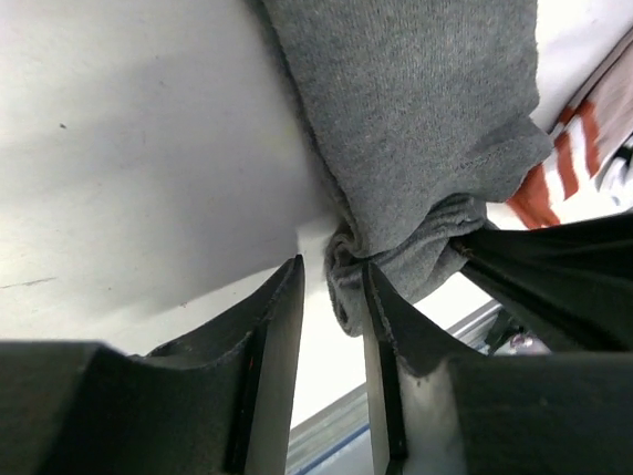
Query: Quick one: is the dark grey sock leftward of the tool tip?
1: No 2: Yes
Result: 1
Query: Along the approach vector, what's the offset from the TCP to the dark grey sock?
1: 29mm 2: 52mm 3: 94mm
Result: 1
